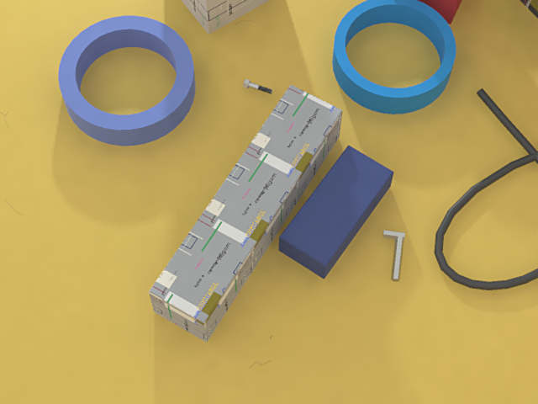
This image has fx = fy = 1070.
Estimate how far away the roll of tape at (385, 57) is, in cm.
80.7
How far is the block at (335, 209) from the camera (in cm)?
77.5
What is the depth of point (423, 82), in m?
0.80
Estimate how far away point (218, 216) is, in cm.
73.2
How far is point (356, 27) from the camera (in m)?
0.84
